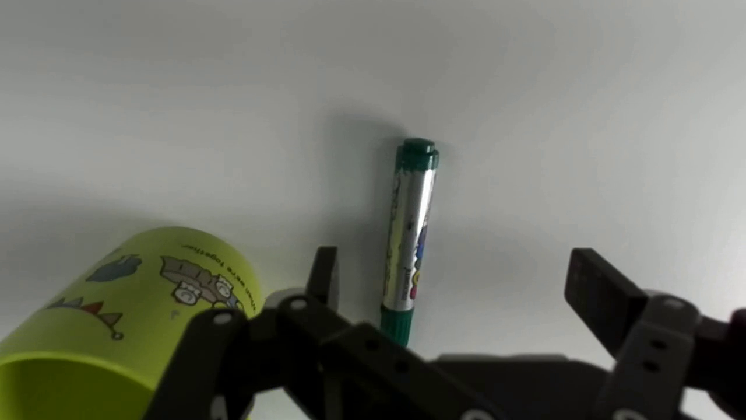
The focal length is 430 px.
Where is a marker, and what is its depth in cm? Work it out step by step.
Pixel: (409, 233)
Edge pixels: (387, 238), (424, 244)
Span in pixels = sqrt((424 - 387)^2 + (244 - 238)^2) = 37 px
Real span ≈ 1.8 cm
Distance = focal length * real span / span in pixels = 430 * 1.8 / 37 = 20.9 cm
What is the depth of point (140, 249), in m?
0.189
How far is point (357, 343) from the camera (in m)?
0.091
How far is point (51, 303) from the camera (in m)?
0.156
